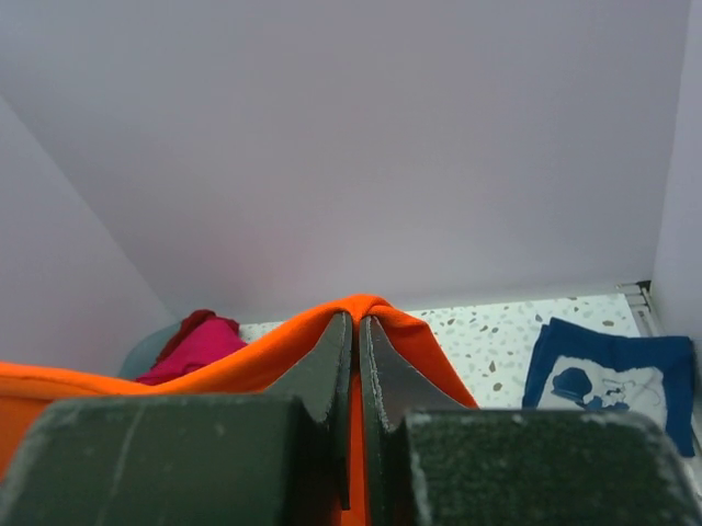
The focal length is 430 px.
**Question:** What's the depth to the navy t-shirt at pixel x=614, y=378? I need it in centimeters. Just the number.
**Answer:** 69.7

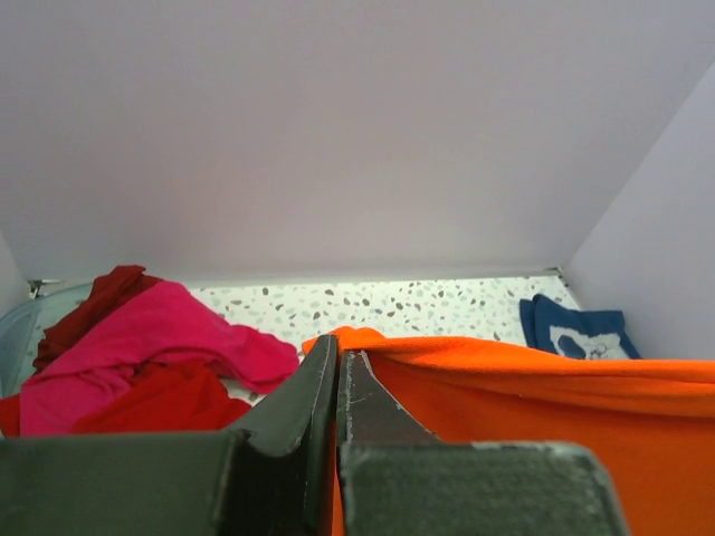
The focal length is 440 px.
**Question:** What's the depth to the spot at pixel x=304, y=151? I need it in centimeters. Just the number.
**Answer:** 70.8

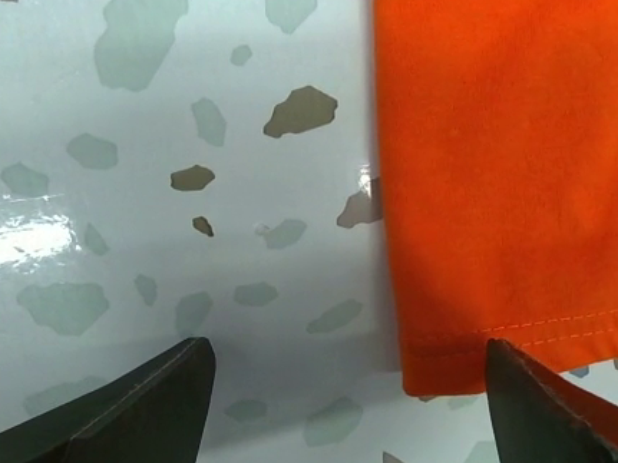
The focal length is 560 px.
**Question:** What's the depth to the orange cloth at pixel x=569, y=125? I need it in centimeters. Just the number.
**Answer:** 14.6

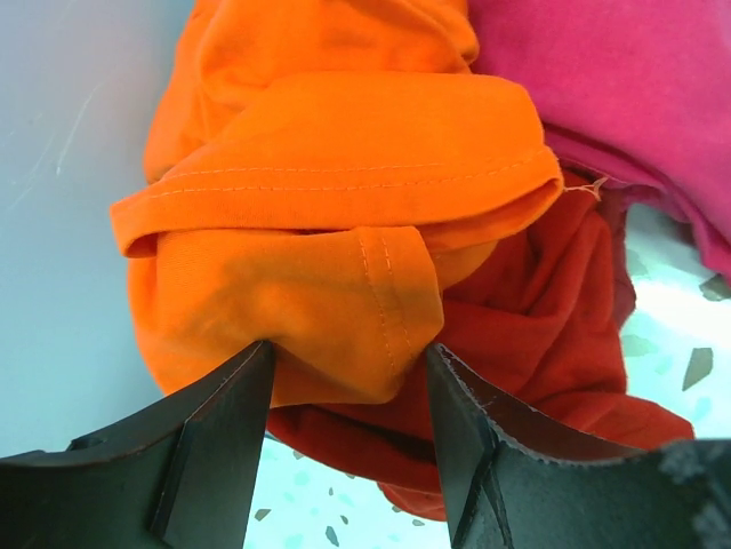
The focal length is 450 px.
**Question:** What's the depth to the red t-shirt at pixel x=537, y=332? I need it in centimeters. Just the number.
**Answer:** 15.3

